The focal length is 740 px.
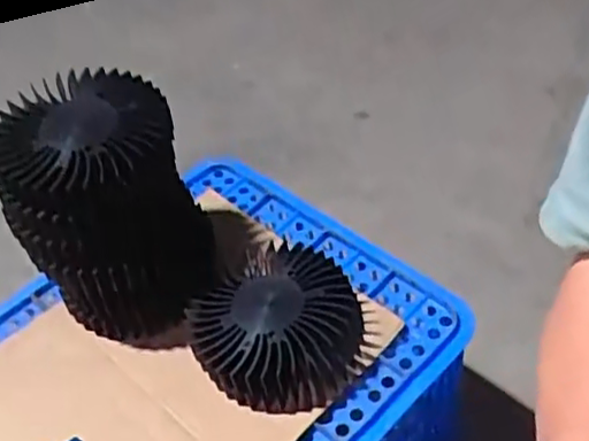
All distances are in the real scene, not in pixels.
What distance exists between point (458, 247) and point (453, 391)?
35.8 cm

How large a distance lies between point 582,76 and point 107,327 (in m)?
0.974

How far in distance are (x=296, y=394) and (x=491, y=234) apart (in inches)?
23.53

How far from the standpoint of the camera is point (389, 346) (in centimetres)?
71.1

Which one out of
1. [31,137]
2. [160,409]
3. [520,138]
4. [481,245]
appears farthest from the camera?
[520,138]

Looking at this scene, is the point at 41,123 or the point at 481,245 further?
the point at 481,245

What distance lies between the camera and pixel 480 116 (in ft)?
3.836

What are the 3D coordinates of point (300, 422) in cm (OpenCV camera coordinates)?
(0.6, 18.3, 66.8)

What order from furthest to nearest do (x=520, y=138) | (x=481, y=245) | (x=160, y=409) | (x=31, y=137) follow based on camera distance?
(x=520, y=138)
(x=481, y=245)
(x=160, y=409)
(x=31, y=137)

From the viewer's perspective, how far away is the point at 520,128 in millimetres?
1236

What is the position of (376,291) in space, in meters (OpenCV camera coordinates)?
(0.087, 0.075, 0.775)

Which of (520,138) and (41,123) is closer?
(41,123)

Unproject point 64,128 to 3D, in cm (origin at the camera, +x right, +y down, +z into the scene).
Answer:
(-19.5, -7.9, 62.8)

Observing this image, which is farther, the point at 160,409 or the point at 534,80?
the point at 534,80

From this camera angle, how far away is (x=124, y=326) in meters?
0.725

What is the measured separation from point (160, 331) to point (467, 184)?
64.3 centimetres

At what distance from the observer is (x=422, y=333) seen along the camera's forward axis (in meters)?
0.725

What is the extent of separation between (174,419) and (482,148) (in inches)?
28.75

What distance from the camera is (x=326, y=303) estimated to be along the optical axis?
68.1 cm

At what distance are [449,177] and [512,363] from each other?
301mm

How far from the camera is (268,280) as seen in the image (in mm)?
702

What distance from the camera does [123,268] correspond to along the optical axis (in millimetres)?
670

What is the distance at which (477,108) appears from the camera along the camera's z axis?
1.155m
